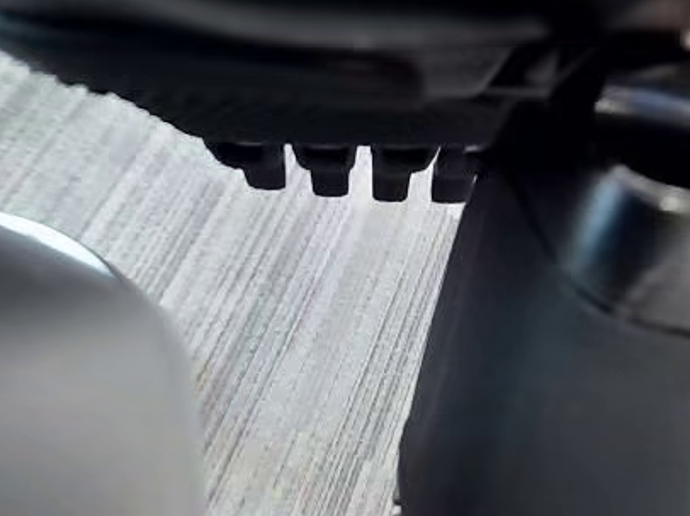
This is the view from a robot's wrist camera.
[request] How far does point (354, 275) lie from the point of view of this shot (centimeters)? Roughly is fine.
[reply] 64
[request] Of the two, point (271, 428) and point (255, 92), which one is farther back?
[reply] point (271, 428)
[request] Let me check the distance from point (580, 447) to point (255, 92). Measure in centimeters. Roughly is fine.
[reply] 5
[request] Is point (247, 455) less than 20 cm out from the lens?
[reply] no
